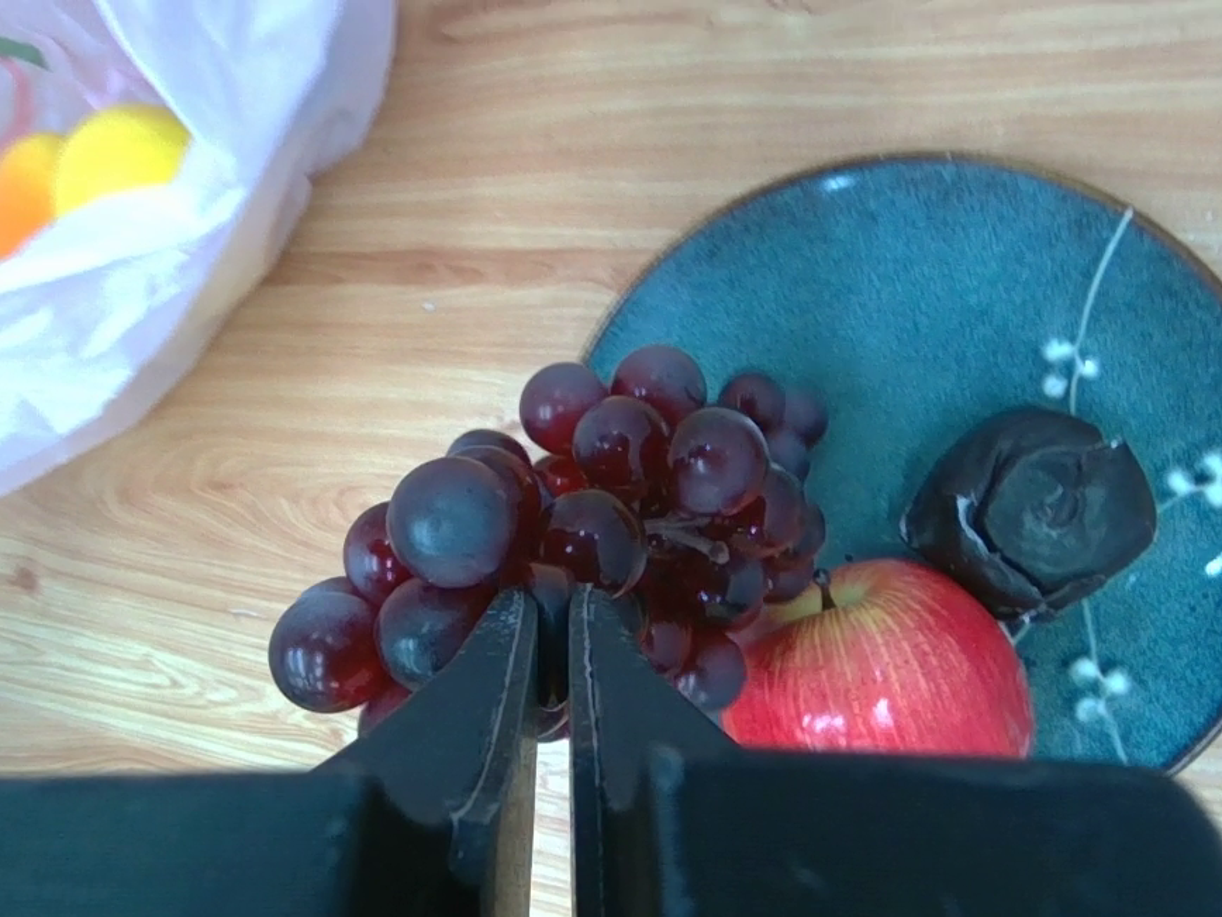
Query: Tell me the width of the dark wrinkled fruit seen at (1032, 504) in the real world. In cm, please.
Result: Best guess: 5.0 cm.
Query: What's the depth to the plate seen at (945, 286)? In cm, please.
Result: I'd say 27.6 cm.
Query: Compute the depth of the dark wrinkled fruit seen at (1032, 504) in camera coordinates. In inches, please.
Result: 9.0 in from the camera.
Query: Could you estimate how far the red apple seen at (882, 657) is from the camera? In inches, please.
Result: Approximately 8.6 in.
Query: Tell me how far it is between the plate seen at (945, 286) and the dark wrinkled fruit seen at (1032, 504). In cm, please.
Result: About 8.2 cm.
